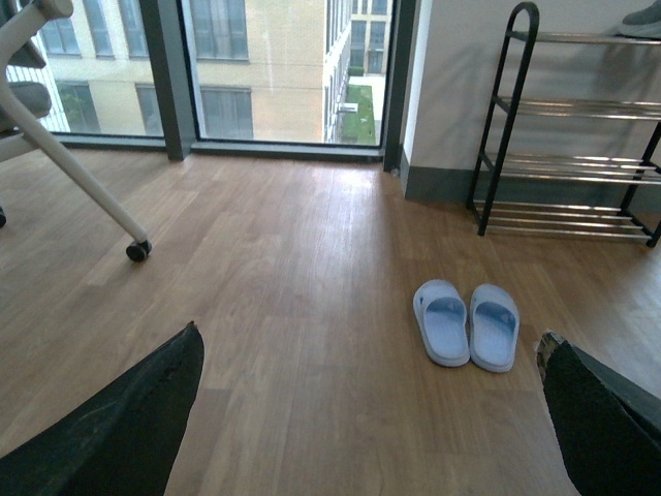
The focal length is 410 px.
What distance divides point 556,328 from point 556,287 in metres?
0.143

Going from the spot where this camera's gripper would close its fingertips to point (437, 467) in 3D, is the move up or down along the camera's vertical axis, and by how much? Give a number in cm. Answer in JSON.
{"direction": "down", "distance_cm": 28.7}

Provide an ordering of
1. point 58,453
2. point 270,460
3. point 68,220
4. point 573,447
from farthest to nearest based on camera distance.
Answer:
point 68,220
point 270,460
point 573,447
point 58,453

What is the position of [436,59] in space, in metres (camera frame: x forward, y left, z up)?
(1.154, -0.299, 0.547)

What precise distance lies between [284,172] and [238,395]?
103.2 cm

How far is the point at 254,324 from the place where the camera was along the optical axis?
83.2 cm

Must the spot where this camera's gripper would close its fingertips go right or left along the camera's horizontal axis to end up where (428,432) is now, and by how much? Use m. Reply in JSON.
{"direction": "right", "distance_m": 0.144}

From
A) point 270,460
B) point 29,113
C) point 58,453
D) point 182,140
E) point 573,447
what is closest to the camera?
point 58,453

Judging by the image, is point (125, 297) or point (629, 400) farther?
point (125, 297)

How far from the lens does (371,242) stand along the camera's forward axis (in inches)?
43.70

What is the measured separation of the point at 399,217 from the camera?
4.060 feet

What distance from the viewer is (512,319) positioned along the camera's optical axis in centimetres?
79.0

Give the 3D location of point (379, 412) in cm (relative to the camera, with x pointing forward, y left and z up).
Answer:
(66.8, -8.0, -25.8)

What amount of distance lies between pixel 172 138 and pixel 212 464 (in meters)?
1.394

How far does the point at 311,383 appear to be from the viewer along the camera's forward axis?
0.712 m

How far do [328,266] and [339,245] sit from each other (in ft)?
0.347

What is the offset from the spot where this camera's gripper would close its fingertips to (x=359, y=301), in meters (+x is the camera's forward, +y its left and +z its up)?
(0.797, -0.056, -0.081)

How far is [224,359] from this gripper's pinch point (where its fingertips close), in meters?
0.704

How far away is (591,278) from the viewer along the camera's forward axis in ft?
3.194

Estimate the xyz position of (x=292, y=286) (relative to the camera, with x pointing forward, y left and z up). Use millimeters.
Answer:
(941, 85, -75)

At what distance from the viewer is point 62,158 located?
0.882 meters

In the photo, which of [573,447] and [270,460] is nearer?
[573,447]

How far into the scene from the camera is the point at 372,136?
1.757 metres

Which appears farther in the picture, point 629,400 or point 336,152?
point 336,152

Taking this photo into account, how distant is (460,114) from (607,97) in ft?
1.312

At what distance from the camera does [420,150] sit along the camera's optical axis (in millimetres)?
1293

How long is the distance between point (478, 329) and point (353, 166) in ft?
3.194
